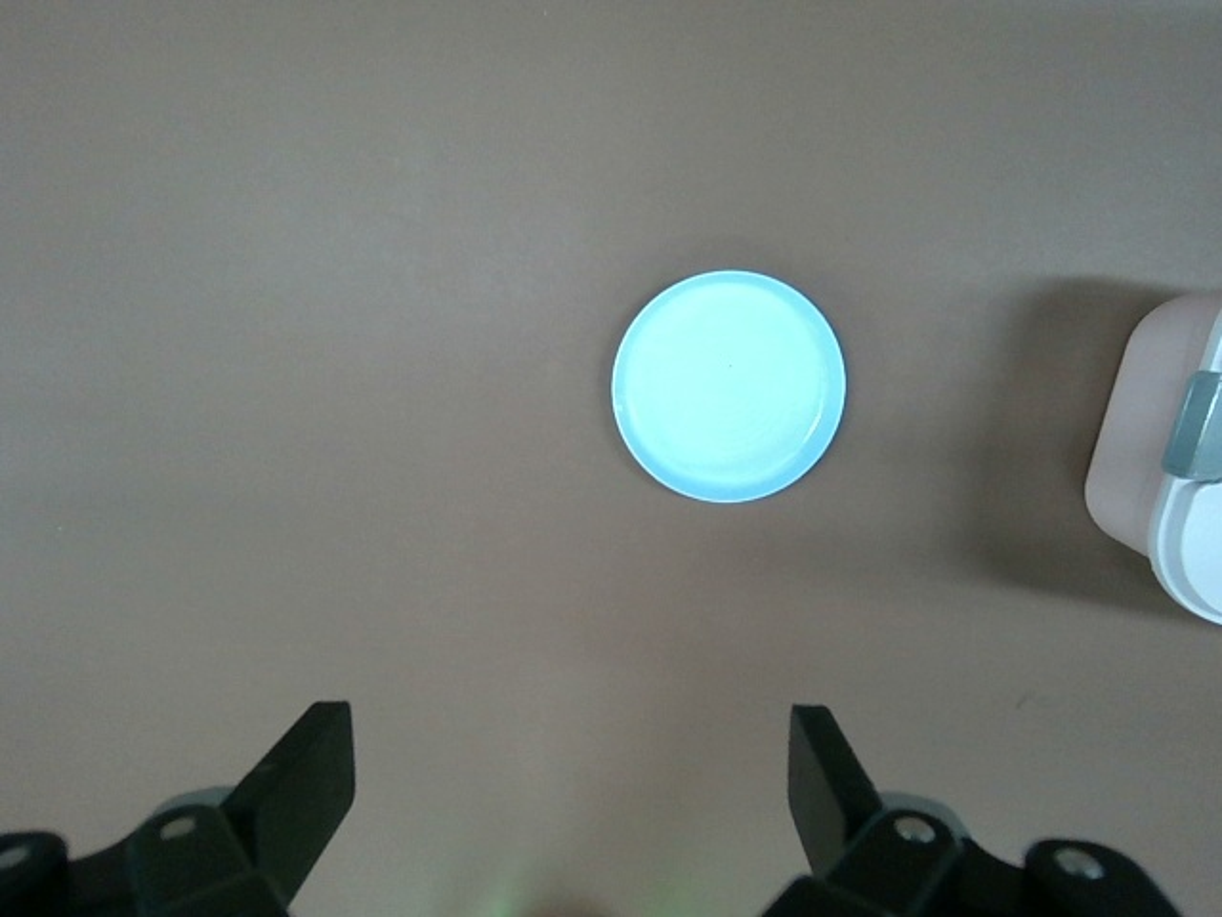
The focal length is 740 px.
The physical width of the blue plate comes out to 7.3 inches.
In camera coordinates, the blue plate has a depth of 23.8 inches.
